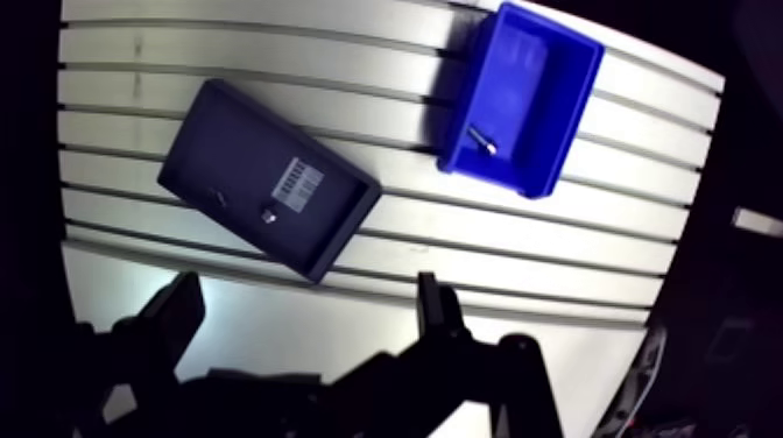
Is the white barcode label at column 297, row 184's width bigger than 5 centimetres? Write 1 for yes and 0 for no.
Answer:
0
